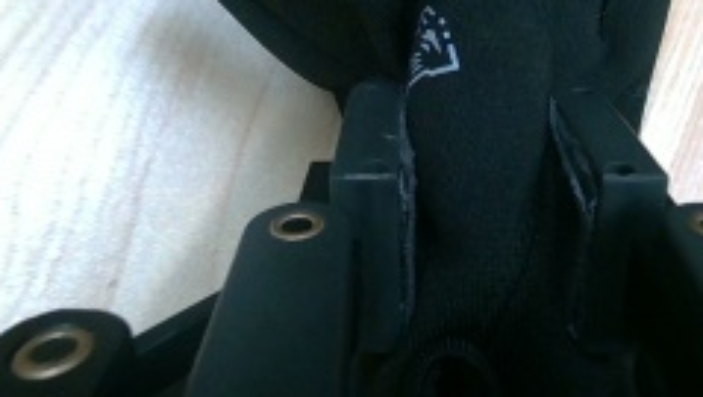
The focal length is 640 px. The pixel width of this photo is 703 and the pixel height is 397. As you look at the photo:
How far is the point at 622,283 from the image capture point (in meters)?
0.083

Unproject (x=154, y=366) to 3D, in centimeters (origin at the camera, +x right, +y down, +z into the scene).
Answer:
(-2.0, 1.7, 7.1)

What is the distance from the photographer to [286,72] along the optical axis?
13.7 centimetres

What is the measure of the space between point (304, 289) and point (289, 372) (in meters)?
0.011

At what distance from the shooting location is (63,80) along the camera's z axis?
0.132 metres

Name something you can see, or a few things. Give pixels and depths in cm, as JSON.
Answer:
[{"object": "glove", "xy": [475, 66], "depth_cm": 9.6}]

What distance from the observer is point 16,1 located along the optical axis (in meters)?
0.136

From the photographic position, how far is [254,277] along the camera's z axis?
69mm

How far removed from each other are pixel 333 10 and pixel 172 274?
0.186 feet

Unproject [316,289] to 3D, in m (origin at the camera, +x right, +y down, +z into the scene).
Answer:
(-0.003, 0.009, 0.067)

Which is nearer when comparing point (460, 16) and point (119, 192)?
point (460, 16)

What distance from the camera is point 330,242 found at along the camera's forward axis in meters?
0.074

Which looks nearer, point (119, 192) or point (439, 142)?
point (439, 142)

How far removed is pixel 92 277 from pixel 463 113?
7.4 centimetres

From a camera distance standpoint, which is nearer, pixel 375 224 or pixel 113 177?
pixel 375 224

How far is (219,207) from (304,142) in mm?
21

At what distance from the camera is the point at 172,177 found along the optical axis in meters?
0.129

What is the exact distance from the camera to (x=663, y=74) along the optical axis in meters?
0.148
